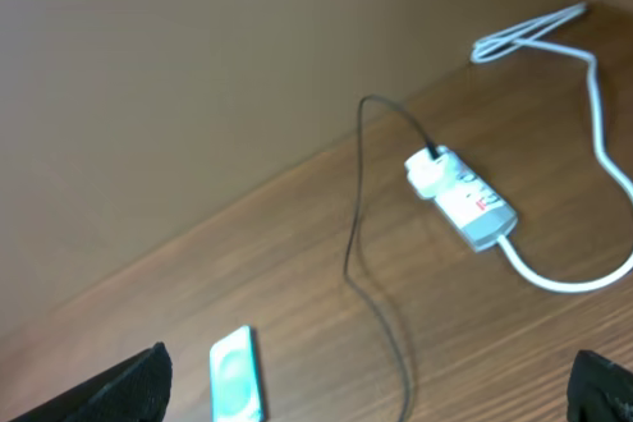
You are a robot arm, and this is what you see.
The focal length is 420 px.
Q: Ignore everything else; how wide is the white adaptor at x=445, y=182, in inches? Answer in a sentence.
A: The real-world width of the white adaptor at x=445, y=182 is close to 2.8 in.
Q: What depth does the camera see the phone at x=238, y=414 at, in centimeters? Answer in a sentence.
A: In camera coordinates, the phone at x=238, y=414 has a depth of 50.1 cm.
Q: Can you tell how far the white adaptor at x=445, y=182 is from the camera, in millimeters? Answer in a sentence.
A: In this image, the depth of the white adaptor at x=445, y=182 is roughly 558 mm.
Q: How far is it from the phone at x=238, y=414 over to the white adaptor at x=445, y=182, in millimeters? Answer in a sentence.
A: A straight line from the phone at x=238, y=414 to the white adaptor at x=445, y=182 would be 393 mm long.
